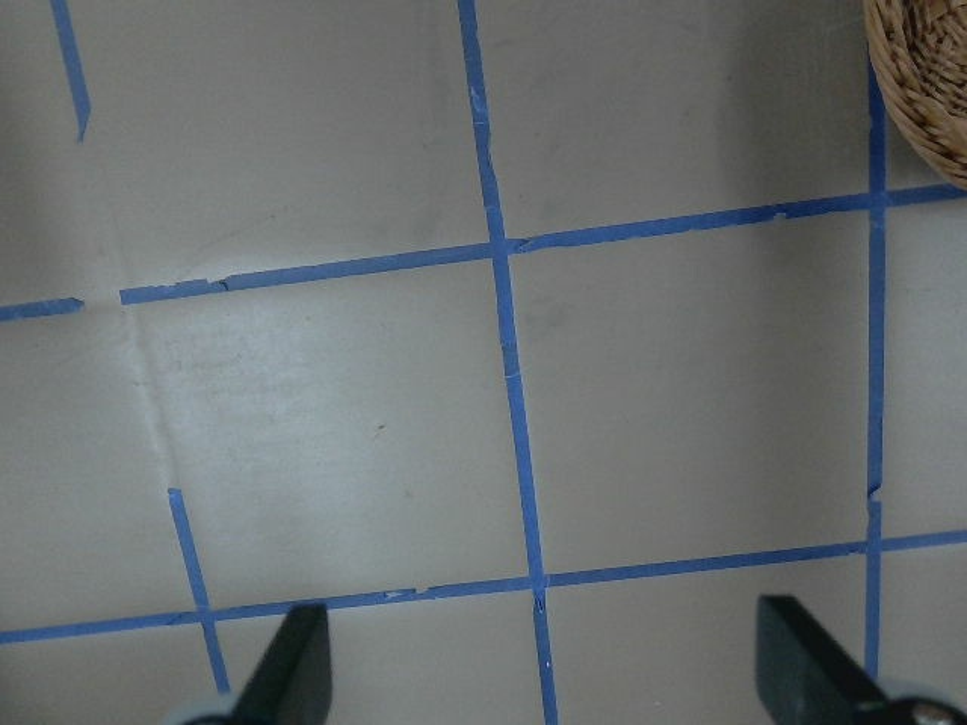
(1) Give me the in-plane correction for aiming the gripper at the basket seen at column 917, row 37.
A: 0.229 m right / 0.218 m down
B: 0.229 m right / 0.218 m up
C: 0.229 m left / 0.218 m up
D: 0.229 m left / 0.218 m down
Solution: B
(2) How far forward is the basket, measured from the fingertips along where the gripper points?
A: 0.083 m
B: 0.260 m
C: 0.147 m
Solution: B
